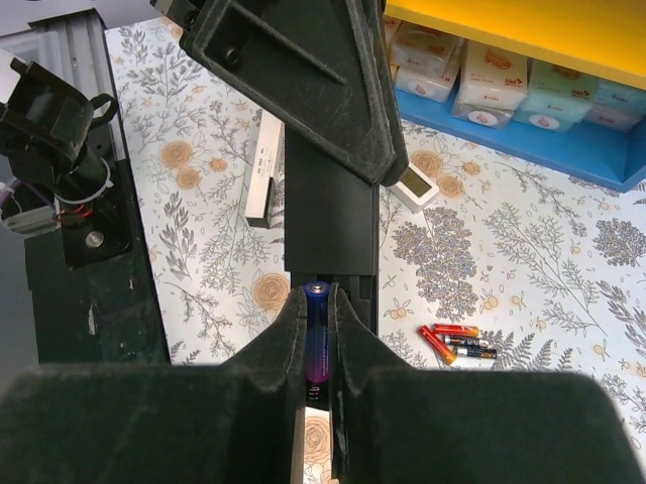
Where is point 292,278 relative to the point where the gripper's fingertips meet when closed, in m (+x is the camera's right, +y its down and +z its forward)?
(-0.011, -0.006, 0.010)

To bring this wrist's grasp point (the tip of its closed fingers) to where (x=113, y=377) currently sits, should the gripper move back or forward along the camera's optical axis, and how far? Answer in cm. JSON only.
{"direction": "back", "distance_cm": 11.6}

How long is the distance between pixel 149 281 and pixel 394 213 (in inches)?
10.89

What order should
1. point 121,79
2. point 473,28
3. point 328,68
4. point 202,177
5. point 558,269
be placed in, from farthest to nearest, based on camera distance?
point 121,79 → point 202,177 → point 558,269 → point 473,28 → point 328,68

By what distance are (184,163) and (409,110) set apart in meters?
0.285

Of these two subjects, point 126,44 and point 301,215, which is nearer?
point 301,215

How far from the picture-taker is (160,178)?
0.470 m

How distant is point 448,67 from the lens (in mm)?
471

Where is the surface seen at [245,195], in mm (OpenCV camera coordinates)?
(-90, -59, 459)

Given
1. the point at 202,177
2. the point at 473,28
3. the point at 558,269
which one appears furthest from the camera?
the point at 202,177

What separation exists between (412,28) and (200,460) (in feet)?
1.741

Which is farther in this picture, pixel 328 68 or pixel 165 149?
pixel 165 149

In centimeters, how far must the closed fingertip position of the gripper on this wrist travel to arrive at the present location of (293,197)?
4.1

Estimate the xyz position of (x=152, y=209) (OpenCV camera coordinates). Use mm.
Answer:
(-195, -43, 453)

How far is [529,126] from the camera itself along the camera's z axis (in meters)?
0.483

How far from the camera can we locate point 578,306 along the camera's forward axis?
1.326 ft

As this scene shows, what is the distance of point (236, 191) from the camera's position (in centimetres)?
46.2

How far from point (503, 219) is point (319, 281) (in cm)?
36.1

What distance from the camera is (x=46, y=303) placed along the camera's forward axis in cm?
40.9

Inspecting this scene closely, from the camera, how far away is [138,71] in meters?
0.541

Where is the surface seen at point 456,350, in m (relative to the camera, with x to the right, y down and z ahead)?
(0.128, 0.100, 0.381)

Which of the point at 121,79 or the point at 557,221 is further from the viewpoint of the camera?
the point at 121,79

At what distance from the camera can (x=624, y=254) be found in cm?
42.7

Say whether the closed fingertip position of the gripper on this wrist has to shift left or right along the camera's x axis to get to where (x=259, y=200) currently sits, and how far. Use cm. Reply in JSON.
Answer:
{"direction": "left", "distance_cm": 6.6}

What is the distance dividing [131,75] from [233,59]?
18.90 inches

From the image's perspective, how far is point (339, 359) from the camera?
0.275ft

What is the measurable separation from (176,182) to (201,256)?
104 mm
